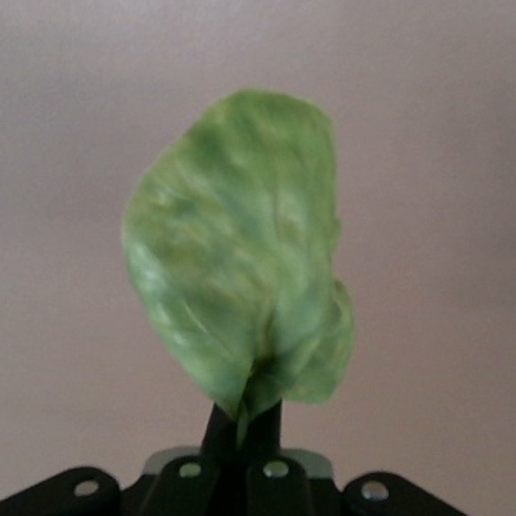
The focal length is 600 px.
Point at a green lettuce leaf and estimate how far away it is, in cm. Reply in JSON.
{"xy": [230, 230], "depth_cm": 12.4}
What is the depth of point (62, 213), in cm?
45.7
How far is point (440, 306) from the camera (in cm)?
42.2
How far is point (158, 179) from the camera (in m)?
0.124
